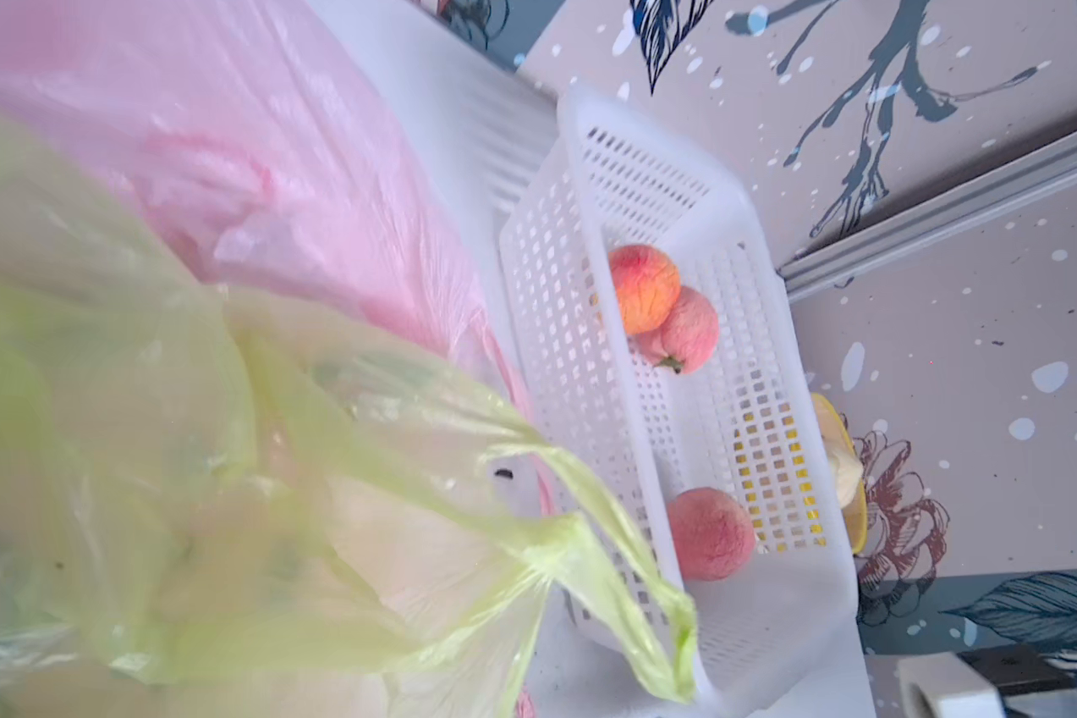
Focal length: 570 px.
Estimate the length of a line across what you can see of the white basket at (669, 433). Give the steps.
Physical size ≈ 34.8 cm
Opposite edges: (592, 90), (751, 710)
Size in pixels = √((751 - 592)² + (710 - 90)²) = 640 px
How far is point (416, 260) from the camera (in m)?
0.329
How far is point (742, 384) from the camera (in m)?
0.494
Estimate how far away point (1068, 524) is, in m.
0.631
